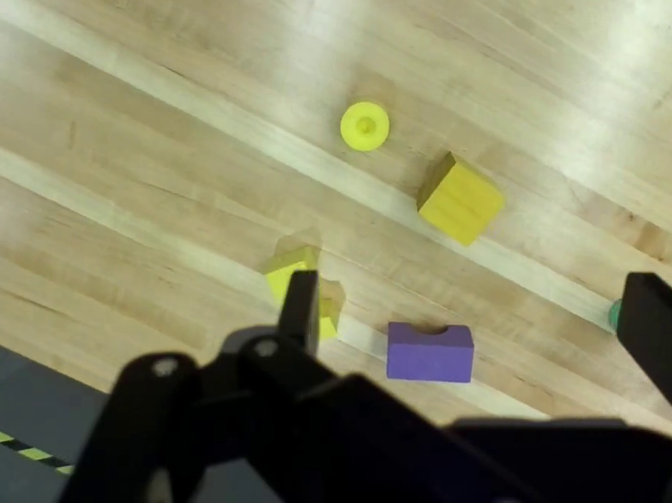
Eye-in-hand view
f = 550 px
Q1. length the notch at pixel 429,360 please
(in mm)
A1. 76 millimetres

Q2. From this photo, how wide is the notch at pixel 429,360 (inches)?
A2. 1.7 inches

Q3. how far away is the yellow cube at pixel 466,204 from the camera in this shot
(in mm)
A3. 429 millimetres

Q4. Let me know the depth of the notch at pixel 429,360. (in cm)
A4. 49.0 centimetres

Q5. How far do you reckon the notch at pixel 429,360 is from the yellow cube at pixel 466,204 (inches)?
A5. 5.9 inches

